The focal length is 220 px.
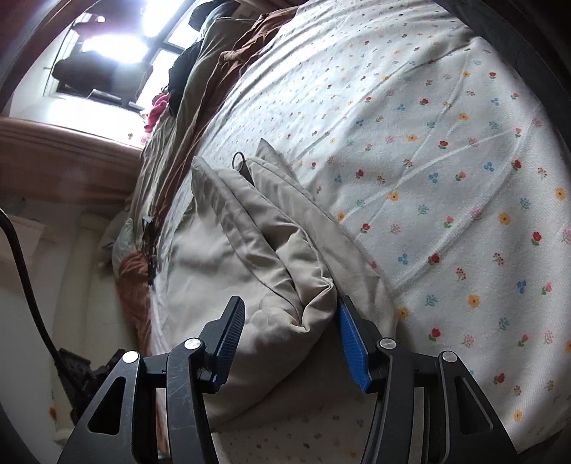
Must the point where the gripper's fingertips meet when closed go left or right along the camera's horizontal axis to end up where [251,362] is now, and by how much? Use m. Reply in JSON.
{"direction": "left", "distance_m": 0.025}

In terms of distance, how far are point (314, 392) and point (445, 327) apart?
104 mm

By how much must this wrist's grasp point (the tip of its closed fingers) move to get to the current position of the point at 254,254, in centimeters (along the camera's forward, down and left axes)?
(3.4, -3.0, 2.6)

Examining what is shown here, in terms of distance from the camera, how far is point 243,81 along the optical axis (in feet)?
1.491

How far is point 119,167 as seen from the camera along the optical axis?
1183mm

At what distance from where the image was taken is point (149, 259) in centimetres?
90.3

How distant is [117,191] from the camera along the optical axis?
1311 mm

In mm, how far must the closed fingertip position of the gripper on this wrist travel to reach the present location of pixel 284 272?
27

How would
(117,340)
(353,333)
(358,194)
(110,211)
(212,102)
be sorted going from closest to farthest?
(353,333), (358,194), (212,102), (117,340), (110,211)

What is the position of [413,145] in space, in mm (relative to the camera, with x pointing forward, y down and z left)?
(121, -68, -86)

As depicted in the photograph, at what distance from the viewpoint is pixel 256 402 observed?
0.511 ft

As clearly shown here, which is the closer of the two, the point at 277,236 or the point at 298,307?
the point at 298,307

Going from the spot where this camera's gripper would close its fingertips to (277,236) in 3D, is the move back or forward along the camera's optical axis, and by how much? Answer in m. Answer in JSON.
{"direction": "forward", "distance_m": 0.035}

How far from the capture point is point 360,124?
0.161 meters

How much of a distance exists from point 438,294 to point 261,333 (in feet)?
0.345

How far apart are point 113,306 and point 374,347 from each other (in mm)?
1536

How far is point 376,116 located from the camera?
14.9 centimetres

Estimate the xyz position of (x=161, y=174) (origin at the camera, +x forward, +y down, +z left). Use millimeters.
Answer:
(808, -310, 547)

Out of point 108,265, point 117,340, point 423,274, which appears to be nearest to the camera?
point 423,274

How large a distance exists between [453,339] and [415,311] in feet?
0.099

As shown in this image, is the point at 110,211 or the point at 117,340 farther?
the point at 110,211

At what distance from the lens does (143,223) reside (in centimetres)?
91.1

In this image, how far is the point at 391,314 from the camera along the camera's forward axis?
0.353 feet

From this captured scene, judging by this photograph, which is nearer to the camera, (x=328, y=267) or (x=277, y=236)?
(x=328, y=267)

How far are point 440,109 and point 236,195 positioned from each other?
0.190 m

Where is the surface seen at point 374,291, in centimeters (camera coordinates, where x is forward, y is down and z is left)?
(11.4, 2.5, -4.9)

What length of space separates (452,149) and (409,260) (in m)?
0.077
